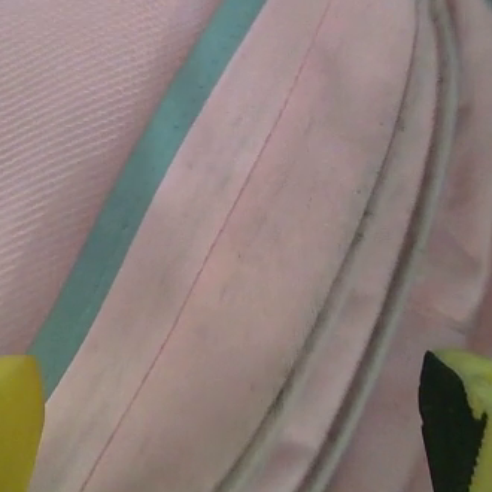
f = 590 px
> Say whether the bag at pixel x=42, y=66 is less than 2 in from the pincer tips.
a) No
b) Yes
a)
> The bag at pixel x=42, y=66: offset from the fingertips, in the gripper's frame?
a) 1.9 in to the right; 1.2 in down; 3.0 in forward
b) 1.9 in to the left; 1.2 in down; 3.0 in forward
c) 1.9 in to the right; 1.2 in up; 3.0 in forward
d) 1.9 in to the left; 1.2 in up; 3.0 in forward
d)
